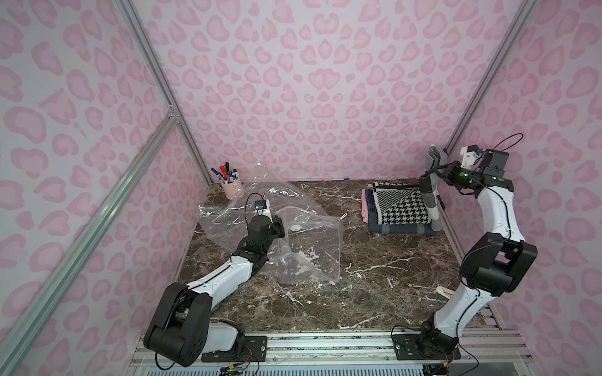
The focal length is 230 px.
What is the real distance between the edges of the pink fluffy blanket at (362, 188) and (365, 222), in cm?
19.2
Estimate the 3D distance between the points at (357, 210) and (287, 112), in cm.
54.2
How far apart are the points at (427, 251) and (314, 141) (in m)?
0.688
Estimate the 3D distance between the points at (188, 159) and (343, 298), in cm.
90.8
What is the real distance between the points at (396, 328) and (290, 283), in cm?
39.7
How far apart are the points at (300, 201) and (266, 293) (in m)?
0.441
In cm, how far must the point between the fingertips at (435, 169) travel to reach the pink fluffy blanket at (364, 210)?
33.5
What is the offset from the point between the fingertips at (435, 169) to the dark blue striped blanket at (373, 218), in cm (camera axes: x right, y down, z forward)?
-19.2, 19.6, 14.4
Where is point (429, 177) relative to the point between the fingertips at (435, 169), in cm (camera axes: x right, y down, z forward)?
-4.7, 3.6, -5.2
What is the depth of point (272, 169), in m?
1.227
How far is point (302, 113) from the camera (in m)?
1.000
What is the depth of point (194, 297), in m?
0.465
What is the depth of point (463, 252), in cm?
101.7
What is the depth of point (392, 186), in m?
1.079
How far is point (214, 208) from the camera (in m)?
1.066
